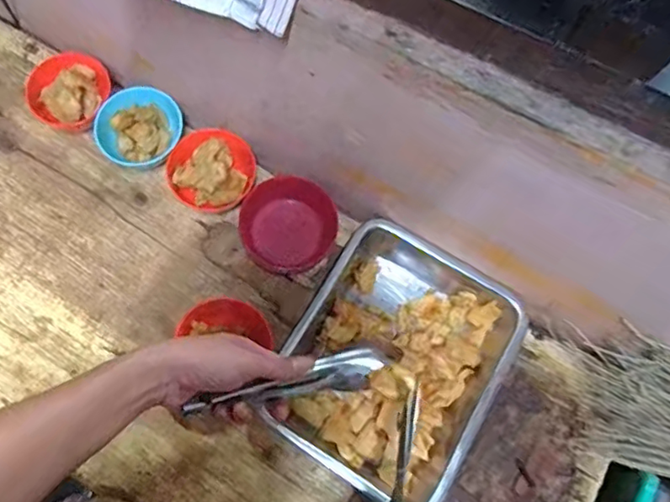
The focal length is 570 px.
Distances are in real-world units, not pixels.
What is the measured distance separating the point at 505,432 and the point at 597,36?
0.464 m

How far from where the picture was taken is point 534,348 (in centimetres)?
73.5

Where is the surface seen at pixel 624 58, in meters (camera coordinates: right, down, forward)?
(0.181, -0.125, 0.399)

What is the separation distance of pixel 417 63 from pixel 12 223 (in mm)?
546

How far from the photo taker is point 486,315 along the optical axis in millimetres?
722

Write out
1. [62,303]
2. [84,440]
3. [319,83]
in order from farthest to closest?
[62,303], [319,83], [84,440]

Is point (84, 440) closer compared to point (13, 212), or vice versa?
point (84, 440)

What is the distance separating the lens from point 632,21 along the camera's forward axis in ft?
1.248

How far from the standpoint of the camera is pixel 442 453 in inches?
26.28

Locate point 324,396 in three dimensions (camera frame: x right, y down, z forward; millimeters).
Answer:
(-16, 167, 668)

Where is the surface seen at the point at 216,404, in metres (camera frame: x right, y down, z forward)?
(-0.110, 0.140, 0.512)

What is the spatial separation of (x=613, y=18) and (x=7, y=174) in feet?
2.236

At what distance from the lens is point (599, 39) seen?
398 millimetres

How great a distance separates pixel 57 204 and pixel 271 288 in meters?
0.303

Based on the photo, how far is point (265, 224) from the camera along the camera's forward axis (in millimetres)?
700

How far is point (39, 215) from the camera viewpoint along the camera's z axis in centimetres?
68.8

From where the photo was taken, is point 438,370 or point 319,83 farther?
point 438,370

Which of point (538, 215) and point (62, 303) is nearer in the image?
point (538, 215)

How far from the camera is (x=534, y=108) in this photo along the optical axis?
447 mm

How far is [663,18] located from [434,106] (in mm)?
159

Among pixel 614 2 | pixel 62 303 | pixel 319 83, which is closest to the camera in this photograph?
pixel 614 2

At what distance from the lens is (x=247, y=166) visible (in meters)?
0.750

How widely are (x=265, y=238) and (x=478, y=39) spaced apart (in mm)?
357
